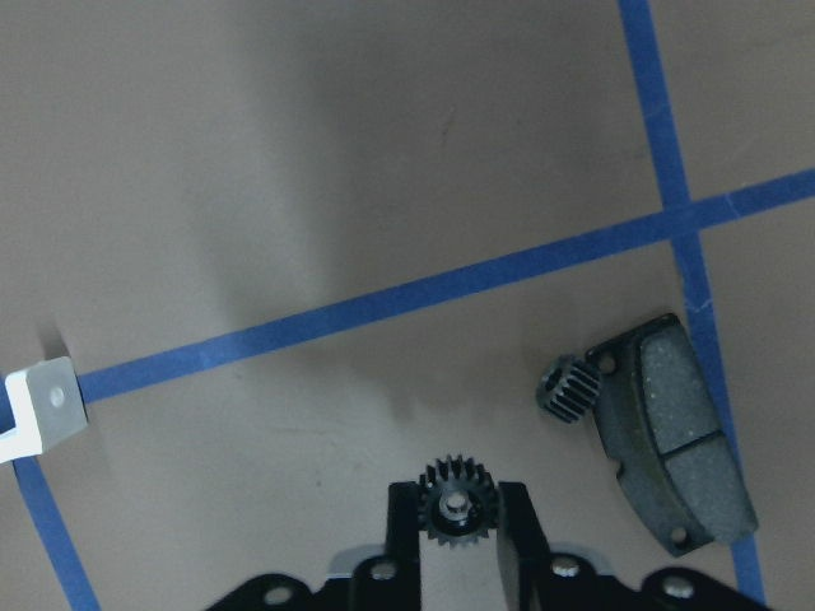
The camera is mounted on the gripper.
### Does a 0.8 cm opening suffice to grasp the bearing gear @ (460,497) across its width?
No

### What's the camera depth reading for the bearing gear @ (460,497)?
15.2 cm

